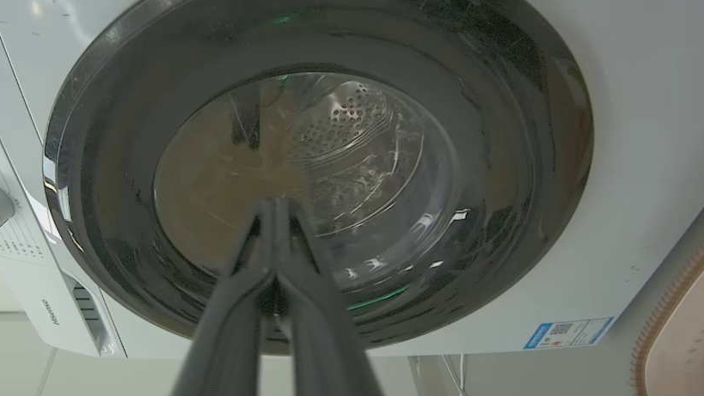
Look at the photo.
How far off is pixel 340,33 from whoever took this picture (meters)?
0.306 m from the camera.

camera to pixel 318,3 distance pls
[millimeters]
Its depth is about 282 mm.

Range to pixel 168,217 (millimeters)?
Estimated at 425 mm.

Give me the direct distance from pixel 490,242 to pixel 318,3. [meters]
Just about 0.309 m.

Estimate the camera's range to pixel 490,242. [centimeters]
That's 47.8 cm.

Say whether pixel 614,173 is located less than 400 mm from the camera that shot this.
nope

